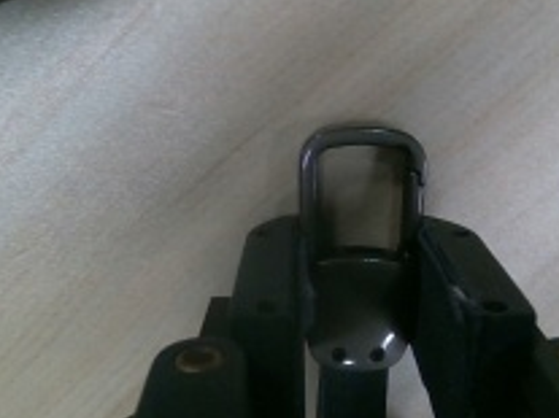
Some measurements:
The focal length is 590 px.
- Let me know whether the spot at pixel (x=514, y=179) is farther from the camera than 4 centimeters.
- Yep.
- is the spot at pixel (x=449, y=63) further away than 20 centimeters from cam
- Nope.
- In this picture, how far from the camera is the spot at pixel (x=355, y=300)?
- Roughly 8.5 centimeters.
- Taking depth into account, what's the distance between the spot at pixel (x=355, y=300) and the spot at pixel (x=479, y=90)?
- Roughly 4.3 centimeters.
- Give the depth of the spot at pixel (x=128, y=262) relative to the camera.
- Roughly 10.5 centimeters.
